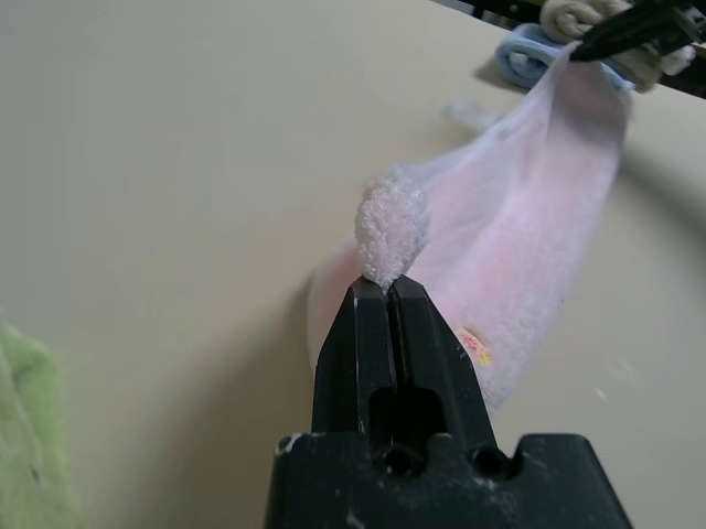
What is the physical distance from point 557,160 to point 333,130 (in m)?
0.184

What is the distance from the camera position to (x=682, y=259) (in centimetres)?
30.2

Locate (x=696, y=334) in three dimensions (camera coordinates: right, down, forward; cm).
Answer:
(20.3, 3.9, 25.0)

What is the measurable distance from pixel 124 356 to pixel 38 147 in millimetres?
204

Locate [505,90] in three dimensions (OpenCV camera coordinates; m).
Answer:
(0.185, -0.207, 0.505)

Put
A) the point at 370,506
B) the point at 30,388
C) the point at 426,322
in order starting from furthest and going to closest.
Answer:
the point at 30,388 → the point at 426,322 → the point at 370,506

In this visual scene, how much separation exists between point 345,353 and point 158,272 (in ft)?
0.570

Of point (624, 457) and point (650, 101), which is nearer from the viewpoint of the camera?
point (624, 457)

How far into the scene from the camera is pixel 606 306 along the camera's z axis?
254 mm

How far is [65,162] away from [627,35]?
1.519ft

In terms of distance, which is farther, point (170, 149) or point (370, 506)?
point (170, 149)

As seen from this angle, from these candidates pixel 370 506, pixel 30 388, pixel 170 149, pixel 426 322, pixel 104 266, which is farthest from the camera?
pixel 170 149

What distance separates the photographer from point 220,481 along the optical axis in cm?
16.4

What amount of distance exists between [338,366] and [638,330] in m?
0.228

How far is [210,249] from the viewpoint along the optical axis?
0.252m

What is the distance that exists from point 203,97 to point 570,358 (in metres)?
0.359

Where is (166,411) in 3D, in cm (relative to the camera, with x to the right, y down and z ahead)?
(-7.5, 6.0, 18.0)

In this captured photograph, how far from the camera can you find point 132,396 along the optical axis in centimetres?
18.3

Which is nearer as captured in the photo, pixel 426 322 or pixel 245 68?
pixel 426 322

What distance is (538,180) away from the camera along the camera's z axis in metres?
0.311

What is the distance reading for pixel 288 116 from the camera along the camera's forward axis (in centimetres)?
38.5

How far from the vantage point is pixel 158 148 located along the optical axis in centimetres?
32.3

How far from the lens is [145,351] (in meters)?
0.200
